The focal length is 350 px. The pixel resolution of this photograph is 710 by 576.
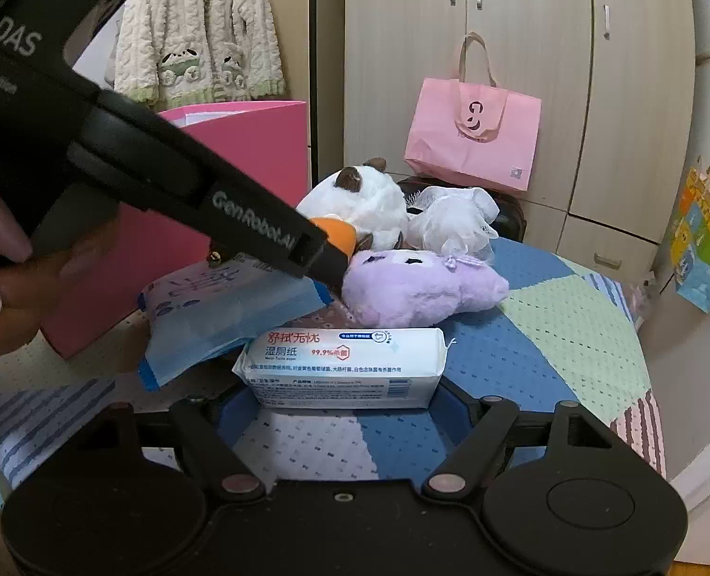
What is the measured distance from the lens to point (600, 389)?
164 mm

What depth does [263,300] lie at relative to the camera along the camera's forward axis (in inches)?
5.55

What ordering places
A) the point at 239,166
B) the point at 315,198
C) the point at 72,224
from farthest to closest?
the point at 239,166, the point at 315,198, the point at 72,224

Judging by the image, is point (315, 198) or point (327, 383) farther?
point (315, 198)

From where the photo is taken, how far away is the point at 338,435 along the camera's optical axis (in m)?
0.144

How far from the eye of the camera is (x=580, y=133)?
741mm

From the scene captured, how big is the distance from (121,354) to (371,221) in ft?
0.587

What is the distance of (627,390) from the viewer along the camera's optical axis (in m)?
0.162

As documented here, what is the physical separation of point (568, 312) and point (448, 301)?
0.128 metres

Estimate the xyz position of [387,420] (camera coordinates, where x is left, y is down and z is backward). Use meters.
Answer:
(-0.015, 0.060, -0.151)

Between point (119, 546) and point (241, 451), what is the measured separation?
0.107m

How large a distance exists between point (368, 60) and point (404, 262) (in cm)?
94.8

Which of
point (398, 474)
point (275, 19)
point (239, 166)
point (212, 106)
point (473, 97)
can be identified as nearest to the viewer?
point (398, 474)

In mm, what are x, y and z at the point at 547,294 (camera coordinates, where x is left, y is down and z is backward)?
(-152, 3, -246)

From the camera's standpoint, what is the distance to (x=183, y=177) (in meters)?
0.073

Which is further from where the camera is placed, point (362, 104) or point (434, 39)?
point (362, 104)

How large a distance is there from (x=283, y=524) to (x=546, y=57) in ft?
3.426

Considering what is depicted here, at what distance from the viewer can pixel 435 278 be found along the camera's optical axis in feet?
0.557

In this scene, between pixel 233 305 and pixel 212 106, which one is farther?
pixel 212 106

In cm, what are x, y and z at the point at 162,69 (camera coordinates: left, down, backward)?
(53.0, -62.5, -73.2)

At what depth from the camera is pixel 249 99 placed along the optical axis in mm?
1012

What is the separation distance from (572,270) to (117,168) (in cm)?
34.0

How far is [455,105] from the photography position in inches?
30.71
